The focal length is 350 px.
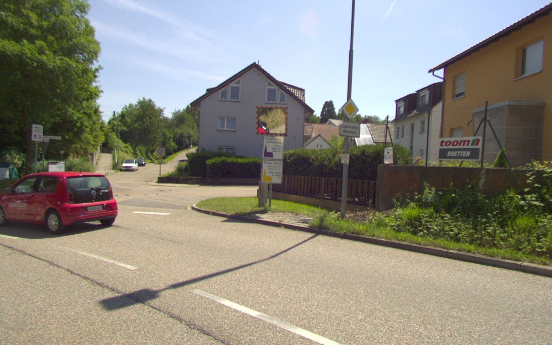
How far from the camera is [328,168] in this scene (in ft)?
40.5

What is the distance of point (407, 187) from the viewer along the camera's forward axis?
28.9 ft

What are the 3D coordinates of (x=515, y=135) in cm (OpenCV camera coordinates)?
(845, -127, 1262)

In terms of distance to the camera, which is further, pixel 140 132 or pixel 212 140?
pixel 140 132

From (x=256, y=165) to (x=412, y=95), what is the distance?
20180mm

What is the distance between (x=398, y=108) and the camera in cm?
4030

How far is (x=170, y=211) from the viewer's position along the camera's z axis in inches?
496

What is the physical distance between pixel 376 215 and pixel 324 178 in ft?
13.4

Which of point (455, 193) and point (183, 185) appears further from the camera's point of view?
point (183, 185)

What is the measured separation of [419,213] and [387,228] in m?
0.74

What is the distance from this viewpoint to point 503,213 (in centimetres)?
672

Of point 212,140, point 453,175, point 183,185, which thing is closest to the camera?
point 453,175

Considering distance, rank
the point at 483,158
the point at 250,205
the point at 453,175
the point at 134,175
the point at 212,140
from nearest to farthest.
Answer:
the point at 483,158 < the point at 453,175 < the point at 250,205 < the point at 212,140 < the point at 134,175

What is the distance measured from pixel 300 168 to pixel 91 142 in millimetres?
26192

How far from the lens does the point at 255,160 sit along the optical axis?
2866cm

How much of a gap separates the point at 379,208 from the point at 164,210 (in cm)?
770

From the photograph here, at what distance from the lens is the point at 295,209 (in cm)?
1155

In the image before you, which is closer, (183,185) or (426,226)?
(426,226)

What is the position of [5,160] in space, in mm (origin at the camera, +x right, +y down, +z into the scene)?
(-18189, -803, 22643)

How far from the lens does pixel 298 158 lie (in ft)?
46.7

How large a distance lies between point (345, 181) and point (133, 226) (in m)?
6.58

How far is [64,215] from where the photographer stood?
26.0ft

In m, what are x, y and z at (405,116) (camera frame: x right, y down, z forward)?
(13.95, -5.84, 37.99)
